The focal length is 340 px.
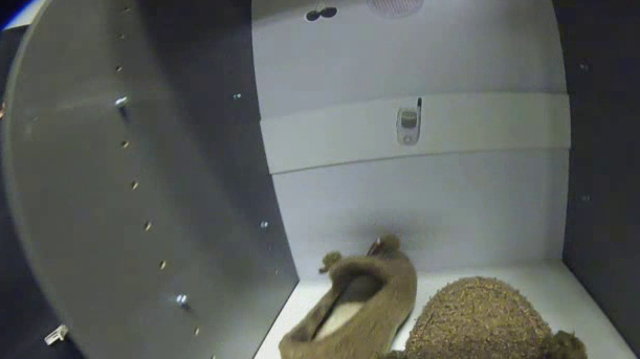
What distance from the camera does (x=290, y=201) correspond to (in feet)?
1.389

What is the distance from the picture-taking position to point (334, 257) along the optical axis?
422mm

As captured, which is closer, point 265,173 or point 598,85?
point 598,85

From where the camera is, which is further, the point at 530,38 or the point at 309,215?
the point at 309,215

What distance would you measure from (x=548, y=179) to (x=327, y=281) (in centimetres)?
31.5

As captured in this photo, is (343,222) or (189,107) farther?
(343,222)

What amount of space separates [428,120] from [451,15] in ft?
0.478

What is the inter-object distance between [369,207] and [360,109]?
131mm

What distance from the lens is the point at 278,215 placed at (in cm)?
42.6

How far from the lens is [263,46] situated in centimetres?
37.9

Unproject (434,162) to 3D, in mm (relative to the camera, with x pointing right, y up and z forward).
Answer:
(122, 24, 362)

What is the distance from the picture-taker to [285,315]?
36.5 cm

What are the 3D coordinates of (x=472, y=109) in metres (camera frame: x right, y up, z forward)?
(0.154, 0.093, 0.336)

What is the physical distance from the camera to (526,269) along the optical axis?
34.0 centimetres

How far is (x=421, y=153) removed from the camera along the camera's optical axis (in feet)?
1.192

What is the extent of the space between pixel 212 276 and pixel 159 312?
0.076m

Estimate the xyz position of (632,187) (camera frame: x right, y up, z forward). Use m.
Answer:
(0.240, 0.011, 0.191)

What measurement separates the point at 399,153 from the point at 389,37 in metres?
0.153

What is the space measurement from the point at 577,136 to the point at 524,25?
0.512ft

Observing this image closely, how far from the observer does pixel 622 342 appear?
0.566ft

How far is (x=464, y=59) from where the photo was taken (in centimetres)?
32.7
